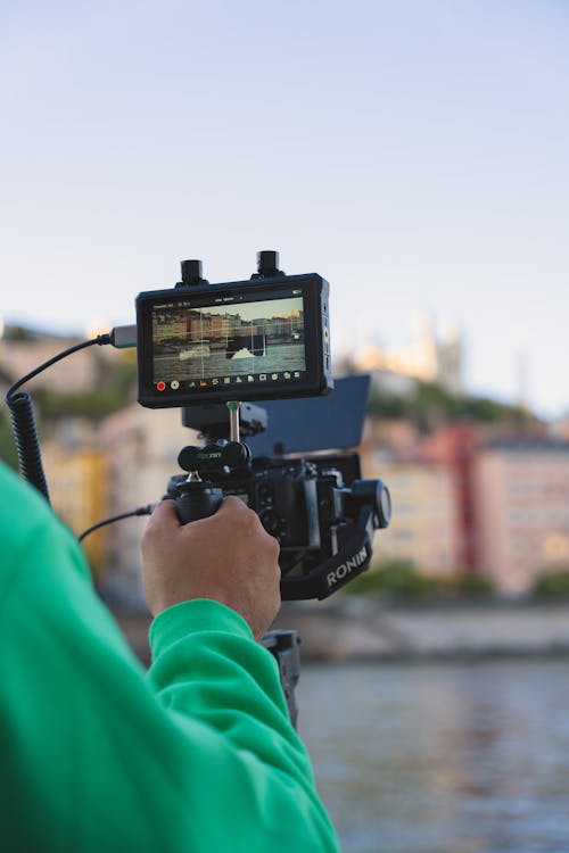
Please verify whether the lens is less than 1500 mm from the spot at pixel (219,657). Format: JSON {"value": true}
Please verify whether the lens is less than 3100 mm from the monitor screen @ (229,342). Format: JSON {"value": true}
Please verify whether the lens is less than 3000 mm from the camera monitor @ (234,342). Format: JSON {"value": true}
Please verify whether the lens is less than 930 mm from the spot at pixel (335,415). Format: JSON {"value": false}
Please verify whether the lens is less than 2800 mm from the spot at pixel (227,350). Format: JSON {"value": true}
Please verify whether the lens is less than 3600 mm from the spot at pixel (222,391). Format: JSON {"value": true}
